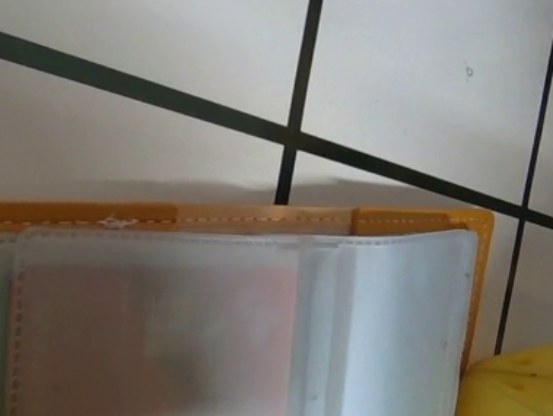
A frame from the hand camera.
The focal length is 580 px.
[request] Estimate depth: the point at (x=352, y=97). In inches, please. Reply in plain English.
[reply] The camera is separated from the point at (x=352, y=97) by 5.4 in.
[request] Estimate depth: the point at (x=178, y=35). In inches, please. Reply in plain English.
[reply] The camera is separated from the point at (x=178, y=35) by 4.2 in.
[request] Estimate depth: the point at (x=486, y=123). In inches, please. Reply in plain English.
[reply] The camera is separated from the point at (x=486, y=123) by 6.8 in.
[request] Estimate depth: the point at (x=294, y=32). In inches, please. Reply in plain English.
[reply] The camera is separated from the point at (x=294, y=32) by 4.9 in.
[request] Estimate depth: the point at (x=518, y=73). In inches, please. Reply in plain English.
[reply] The camera is separated from the point at (x=518, y=73) by 7.2 in.
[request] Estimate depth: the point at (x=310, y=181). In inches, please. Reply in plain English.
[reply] The camera is separated from the point at (x=310, y=181) by 5.1 in.
